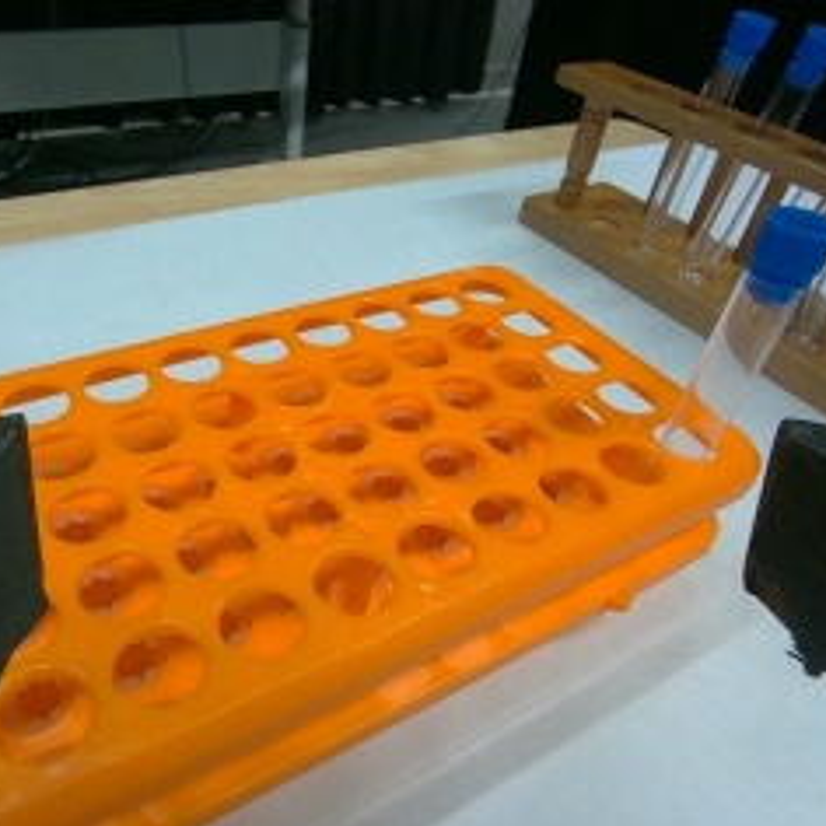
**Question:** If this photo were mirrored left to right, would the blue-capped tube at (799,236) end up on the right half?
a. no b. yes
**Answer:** a

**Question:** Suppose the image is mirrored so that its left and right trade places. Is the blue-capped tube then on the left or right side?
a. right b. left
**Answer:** b

